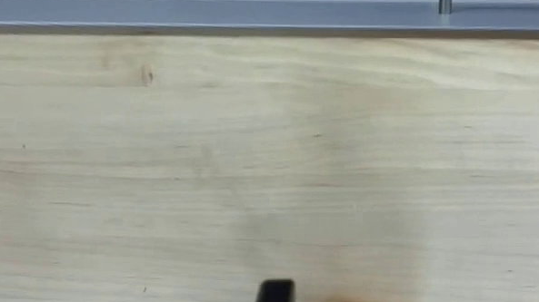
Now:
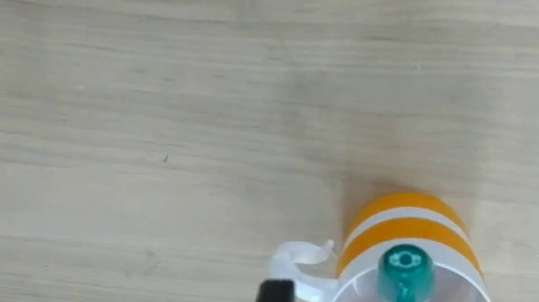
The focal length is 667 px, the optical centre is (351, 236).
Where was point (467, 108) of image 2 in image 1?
[401, 236]
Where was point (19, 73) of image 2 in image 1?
[14, 227]
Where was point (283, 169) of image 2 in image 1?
[246, 293]
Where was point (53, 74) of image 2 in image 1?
[42, 227]
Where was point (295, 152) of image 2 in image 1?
[255, 279]
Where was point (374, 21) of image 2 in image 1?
[311, 171]
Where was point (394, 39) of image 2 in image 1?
[331, 185]
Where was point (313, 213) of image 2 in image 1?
out of view
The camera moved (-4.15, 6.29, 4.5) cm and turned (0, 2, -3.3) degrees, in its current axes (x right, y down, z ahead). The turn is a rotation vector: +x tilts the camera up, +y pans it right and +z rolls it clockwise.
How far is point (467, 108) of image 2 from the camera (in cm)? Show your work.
In image 1: (401, 236)
Lens distortion: small
Corrected for the turn = (401, 236) rotated by (0, -2, 3.3) degrees = (378, 238)
Parallax in y = 238 - 108 = 130 px
Pixels from centre = 238 - 236 = 2 px
Depth = (focal length * move down - pixels from centre * move ahead) / parallax = (667 * 6.29 - 2 * 4.5) / 130 = (4195.43 - 9) / 130 = 4186.43 / 130 = 32.2 cm
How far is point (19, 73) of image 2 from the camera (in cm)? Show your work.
In image 1: (14, 227)
Lens distortion: small
Corrected for the turn = (14, 227) rotated by (0, -2, 3.3) degrees = (-15, 206)
Parallax in y = 206 - 73 = 133 px
Pixels from centre = 206 - 236 = -30 px
Depth = (focal length * move down - pixels from centre * move ahead) / parallax = (667 * 6.29 - (-30) * 4.5) / 133 = (4195.43 - (-135)) / 133 = 4330.43 / 133 = 32.6 cm
